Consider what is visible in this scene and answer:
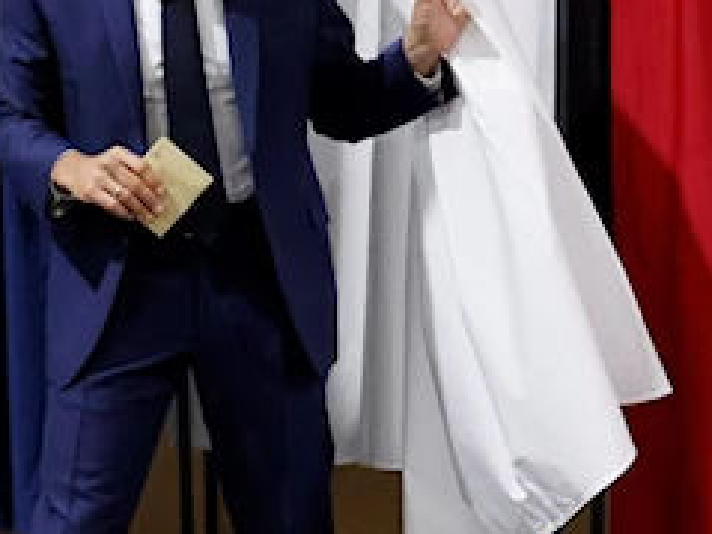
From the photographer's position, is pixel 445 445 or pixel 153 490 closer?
pixel 445 445

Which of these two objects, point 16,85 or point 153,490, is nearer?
point 16,85

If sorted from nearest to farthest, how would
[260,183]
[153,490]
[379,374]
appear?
[260,183], [379,374], [153,490]

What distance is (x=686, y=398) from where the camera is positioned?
109 inches

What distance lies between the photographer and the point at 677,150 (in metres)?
2.71

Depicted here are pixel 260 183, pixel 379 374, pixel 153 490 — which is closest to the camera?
pixel 260 183

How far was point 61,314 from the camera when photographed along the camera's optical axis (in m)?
2.47

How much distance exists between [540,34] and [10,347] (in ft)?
2.98

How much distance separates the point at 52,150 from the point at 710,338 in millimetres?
1013

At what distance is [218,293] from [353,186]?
458 mm

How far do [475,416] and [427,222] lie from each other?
28 centimetres

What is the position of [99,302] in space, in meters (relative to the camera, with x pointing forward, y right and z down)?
(2.41, -0.34, 0.05)

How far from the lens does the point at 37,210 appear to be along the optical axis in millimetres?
2448

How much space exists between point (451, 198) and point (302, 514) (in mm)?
477

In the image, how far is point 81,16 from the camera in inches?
95.9

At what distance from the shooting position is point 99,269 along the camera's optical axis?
2422mm

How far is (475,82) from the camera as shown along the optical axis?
2.47 m

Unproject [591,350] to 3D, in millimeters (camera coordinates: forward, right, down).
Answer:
(2429, 311, 110)

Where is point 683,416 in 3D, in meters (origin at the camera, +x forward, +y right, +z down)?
(2.77, 0.49, 0.22)

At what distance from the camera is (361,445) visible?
289 centimetres

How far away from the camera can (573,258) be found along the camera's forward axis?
2547 millimetres

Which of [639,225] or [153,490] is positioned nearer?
[639,225]

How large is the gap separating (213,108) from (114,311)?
11.8 inches
